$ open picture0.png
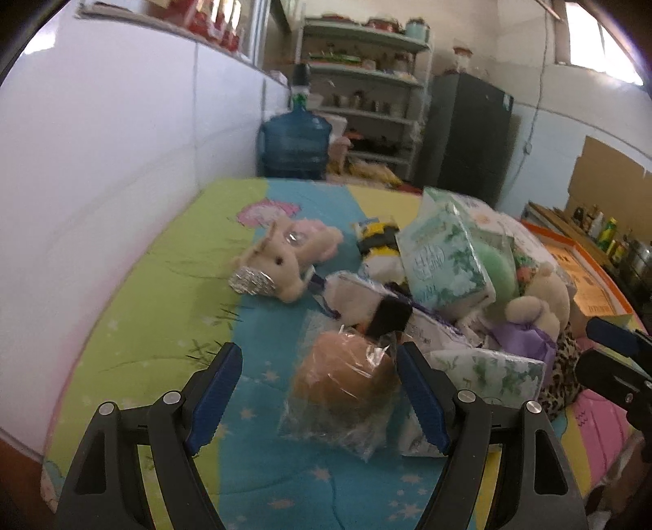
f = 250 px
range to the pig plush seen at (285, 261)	0.177m.
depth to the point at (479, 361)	0.093m.
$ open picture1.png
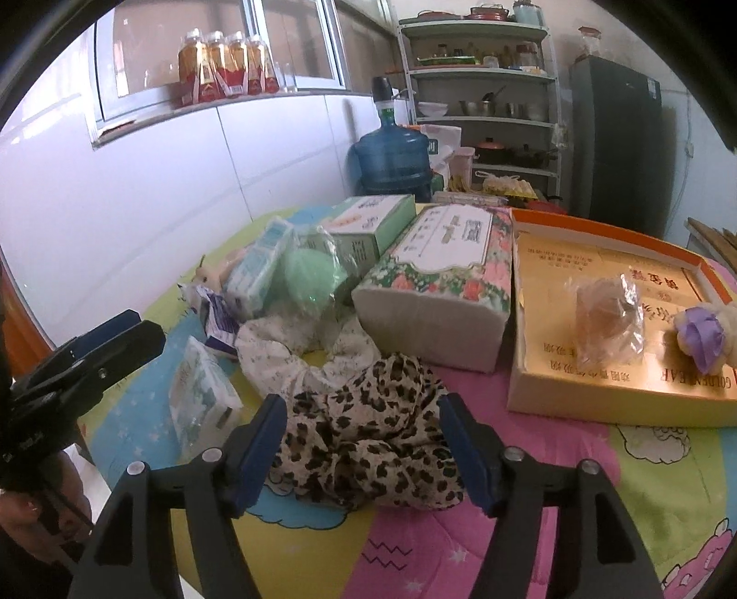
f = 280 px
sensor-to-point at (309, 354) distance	0.197m.
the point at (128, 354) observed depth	0.094m.
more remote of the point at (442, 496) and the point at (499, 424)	The point at (499, 424).
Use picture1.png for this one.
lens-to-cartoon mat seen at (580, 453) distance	0.104m.
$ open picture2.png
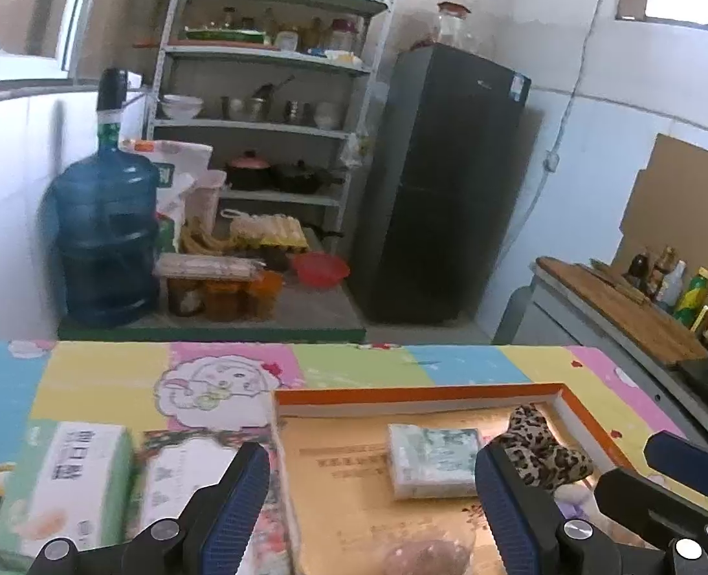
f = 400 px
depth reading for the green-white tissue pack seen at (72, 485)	0.142m.
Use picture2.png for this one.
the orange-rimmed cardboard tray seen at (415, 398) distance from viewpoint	0.326m.
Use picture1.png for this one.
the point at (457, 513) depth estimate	0.104m.
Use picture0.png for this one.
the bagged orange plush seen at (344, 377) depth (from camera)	0.098m.
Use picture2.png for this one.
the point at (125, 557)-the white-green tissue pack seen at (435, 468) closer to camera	The point at (125, 557).
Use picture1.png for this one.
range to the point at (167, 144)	0.308m.
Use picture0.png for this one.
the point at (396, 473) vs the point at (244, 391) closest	The point at (396, 473).
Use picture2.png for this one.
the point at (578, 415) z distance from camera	0.344m.
